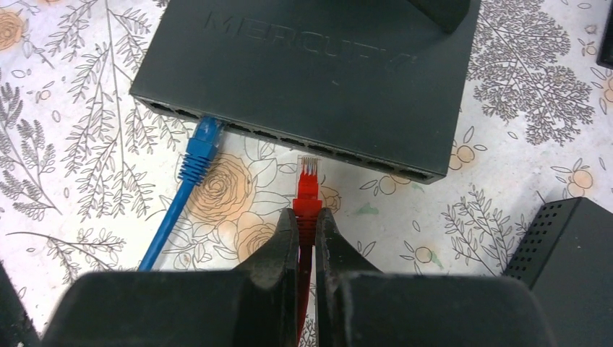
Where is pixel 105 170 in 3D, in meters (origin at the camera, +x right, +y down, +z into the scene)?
(-0.113, -0.004, 0.172)

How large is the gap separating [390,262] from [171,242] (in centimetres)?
11.3

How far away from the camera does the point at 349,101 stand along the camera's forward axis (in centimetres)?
15.0

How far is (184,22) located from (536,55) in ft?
0.643

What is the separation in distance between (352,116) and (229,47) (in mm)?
72

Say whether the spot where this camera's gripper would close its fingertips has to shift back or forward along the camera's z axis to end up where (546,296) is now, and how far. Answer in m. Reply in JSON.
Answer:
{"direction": "back", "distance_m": 0.023}

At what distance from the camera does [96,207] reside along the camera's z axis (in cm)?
16.7

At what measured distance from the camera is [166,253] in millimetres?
161

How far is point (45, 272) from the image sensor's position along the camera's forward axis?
16.1 cm

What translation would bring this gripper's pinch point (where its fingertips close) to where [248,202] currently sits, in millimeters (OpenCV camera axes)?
(-31, -5, 16)

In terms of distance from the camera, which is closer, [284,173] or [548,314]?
[548,314]

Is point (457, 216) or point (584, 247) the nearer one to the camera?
point (584, 247)

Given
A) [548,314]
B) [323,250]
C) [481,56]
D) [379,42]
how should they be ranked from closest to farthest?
[323,250] < [548,314] < [379,42] < [481,56]

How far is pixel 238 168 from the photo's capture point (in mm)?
169

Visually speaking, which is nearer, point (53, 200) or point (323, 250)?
point (323, 250)

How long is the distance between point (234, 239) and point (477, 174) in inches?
5.18

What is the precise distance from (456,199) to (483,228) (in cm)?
1.9

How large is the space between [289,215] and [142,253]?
86 mm

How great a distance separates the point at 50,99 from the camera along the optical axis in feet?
0.598

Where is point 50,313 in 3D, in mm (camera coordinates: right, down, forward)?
(-131, 69, 156)

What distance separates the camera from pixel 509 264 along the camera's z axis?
0.152 m

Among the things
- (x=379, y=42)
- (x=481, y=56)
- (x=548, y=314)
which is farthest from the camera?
(x=481, y=56)

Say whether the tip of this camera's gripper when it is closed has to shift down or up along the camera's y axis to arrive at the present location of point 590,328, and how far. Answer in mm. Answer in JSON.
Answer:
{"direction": "down", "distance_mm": 42}

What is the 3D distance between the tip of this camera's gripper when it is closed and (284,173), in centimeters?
3.0

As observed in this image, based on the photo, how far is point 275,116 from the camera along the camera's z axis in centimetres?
15.0

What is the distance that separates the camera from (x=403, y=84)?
15.1 centimetres

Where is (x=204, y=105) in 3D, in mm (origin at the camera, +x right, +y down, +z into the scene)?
(-51, -35, 151)
